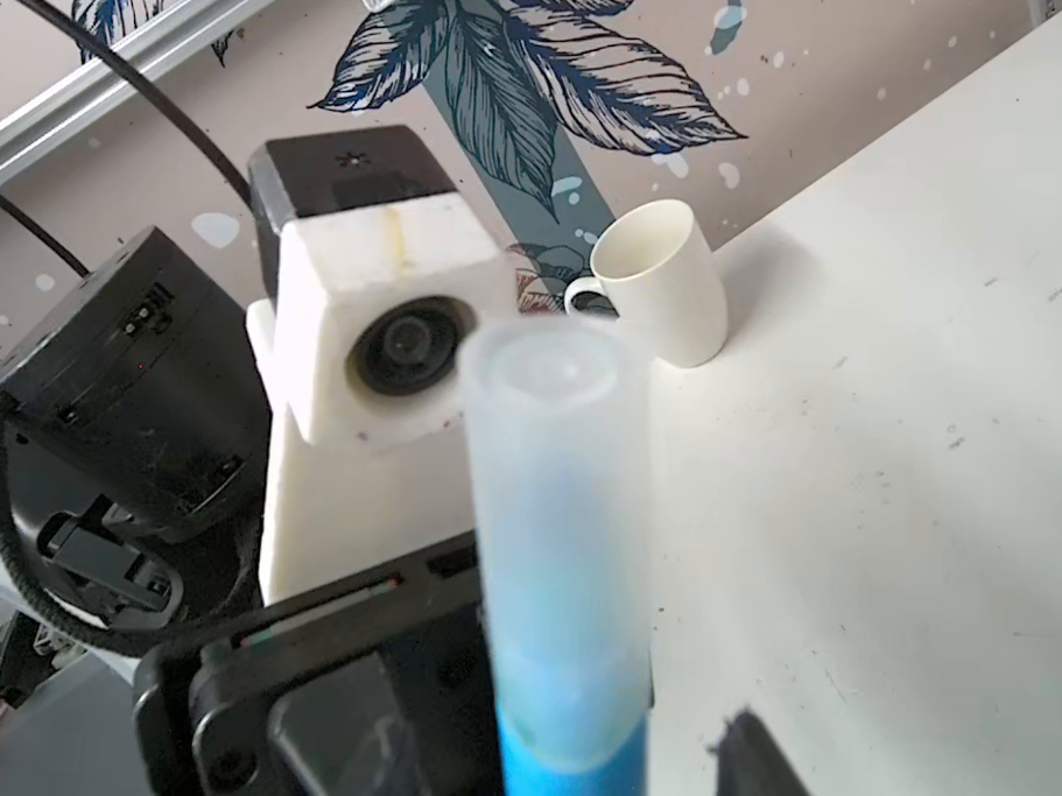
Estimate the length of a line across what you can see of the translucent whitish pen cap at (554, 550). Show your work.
Physical span ≈ 3.9 cm
Edge pixels: (554, 317), (554, 768)
Span in pixels = 768 − 317 = 451 px
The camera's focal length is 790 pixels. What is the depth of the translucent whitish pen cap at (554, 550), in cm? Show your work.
Distance from the camera = focal length × physical span / span in pixels = 790 × 3.9 / 451 = 6.8 cm
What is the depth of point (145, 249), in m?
0.194
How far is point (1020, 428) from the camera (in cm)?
43.8
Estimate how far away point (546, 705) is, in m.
0.069
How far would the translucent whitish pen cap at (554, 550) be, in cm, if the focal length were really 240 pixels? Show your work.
Distance from the camera = focal length × physical span / span in pixels = 240 × 3.9 / 451 = 2.1 cm
